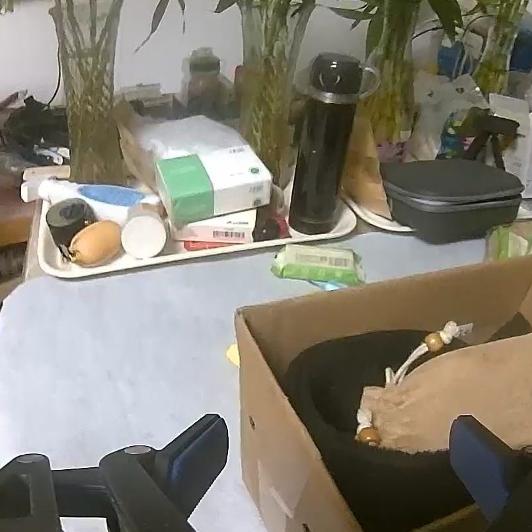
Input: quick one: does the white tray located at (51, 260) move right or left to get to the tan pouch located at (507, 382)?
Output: Right
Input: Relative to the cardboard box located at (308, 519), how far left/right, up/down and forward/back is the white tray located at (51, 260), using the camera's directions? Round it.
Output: Left 34 cm / up 16 cm / forward 30 cm
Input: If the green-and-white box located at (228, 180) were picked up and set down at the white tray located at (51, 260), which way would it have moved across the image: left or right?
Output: Left
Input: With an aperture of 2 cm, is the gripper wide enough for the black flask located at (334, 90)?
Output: No
